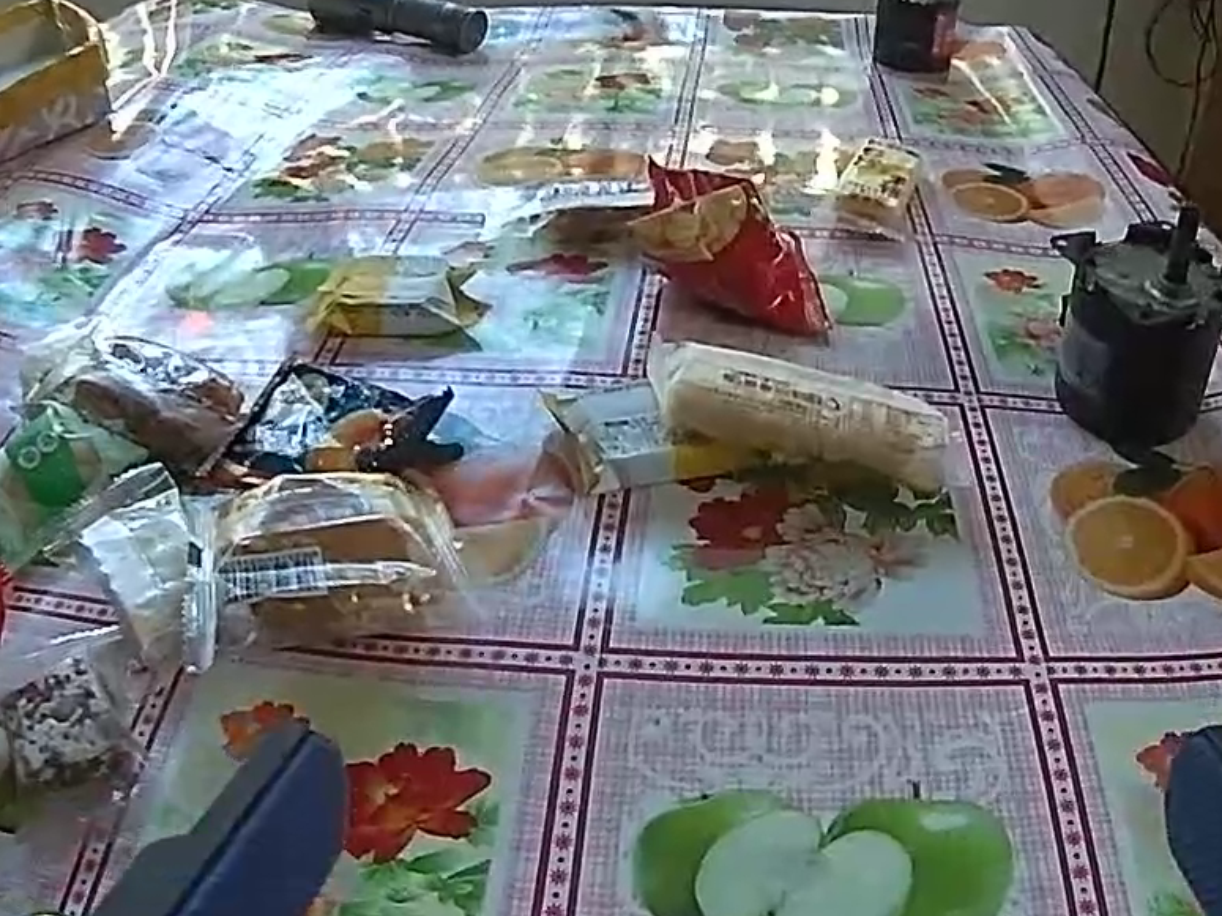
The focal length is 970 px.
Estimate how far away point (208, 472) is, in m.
0.276
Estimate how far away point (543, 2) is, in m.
1.260
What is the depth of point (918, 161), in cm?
46.9
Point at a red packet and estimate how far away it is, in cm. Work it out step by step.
Pixel: (705, 229)
Edges: (717, 306), (758, 191)
Apparent size = sqrt((758 - 717)^2 + (306 - 191)^2) = 122 px
True size ≈ 4.7 cm
Distance = focal length * true size / apparent size = 970 * 4.7 / 122 = 37.4 cm
